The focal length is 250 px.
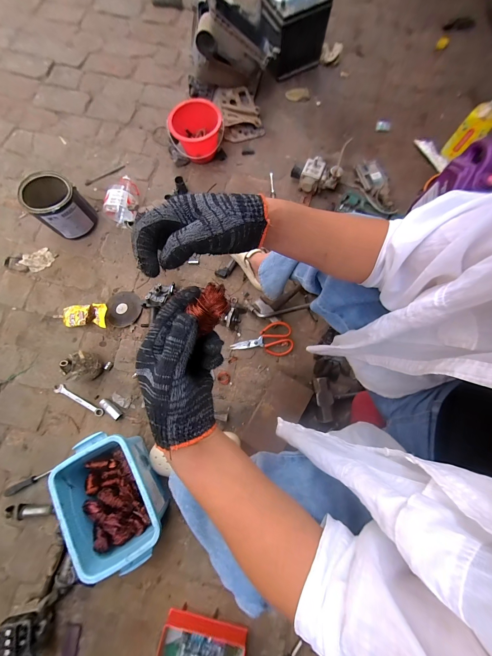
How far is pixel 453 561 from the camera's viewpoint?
15.7 centimetres

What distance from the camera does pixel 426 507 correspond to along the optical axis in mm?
189

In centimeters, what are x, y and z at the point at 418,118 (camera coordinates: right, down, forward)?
(74.4, -90.2, 107.9)

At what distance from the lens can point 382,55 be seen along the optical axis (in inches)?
41.35

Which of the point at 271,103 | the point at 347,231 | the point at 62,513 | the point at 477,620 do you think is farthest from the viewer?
the point at 271,103

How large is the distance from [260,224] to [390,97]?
129.5cm

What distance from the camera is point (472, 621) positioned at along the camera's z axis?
139mm

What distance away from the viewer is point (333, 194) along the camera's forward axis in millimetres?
942

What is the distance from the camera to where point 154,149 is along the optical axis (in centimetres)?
95.5

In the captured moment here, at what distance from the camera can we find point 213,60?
858 mm

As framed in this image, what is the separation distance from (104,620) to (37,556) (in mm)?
243

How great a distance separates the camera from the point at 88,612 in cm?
64.5

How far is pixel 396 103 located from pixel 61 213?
1.326m

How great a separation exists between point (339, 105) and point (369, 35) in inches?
12.90

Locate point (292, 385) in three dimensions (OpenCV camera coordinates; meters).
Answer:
(0.138, 0.172, 0.742)

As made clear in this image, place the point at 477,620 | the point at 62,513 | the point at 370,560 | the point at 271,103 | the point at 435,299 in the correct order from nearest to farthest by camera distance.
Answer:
the point at 477,620
the point at 370,560
the point at 435,299
the point at 62,513
the point at 271,103

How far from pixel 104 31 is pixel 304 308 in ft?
4.559

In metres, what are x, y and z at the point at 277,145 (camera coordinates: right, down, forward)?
(0.120, -0.706, 0.969)

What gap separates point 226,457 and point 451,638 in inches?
7.33

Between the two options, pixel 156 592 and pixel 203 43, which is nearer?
pixel 156 592

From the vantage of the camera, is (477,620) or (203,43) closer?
(477,620)

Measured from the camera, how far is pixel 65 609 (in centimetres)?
64.4
